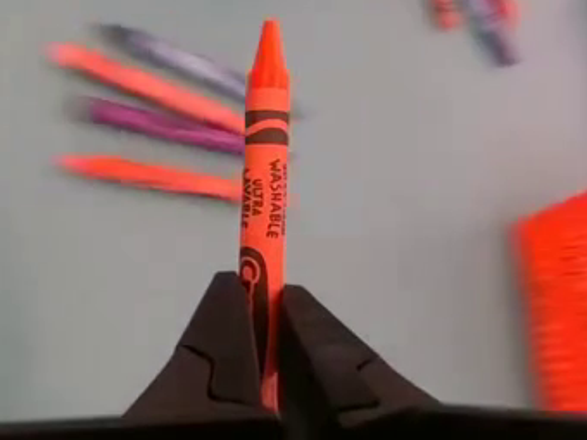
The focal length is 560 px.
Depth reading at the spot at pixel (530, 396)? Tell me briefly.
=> About 32.4 cm.
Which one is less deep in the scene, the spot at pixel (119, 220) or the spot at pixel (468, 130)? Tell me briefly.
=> the spot at pixel (119, 220)
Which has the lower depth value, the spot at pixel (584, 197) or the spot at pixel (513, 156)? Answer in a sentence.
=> The spot at pixel (584, 197) is nearer the lens.
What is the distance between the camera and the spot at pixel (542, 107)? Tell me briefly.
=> Maybe 40.2 cm.
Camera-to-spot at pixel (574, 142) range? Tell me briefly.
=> Close to 41.9 cm.
